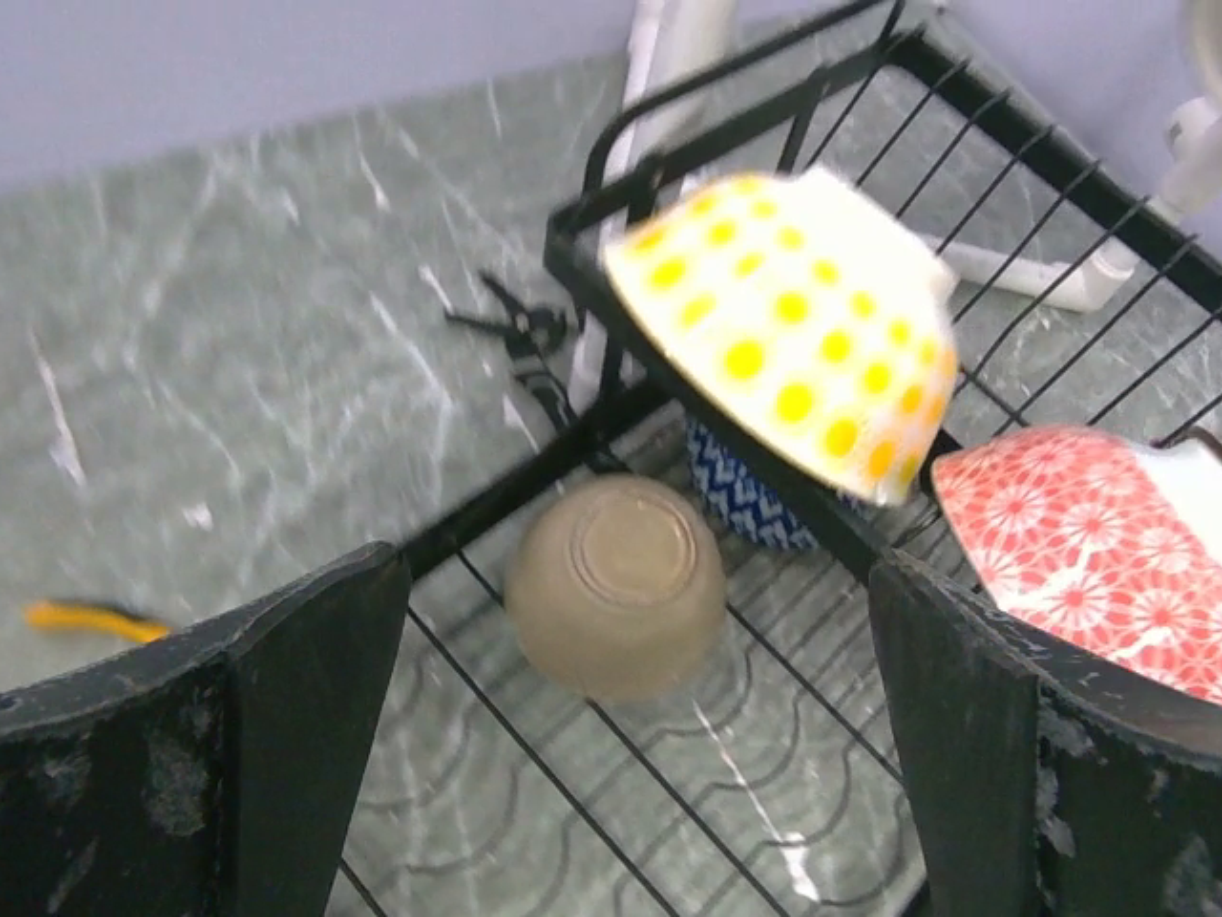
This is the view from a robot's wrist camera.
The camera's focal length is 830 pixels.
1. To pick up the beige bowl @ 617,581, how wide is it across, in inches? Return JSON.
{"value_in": 4.1}
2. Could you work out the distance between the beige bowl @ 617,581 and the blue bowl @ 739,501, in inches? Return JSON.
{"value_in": 4.2}
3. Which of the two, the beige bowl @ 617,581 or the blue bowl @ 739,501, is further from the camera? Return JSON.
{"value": "blue bowl"}
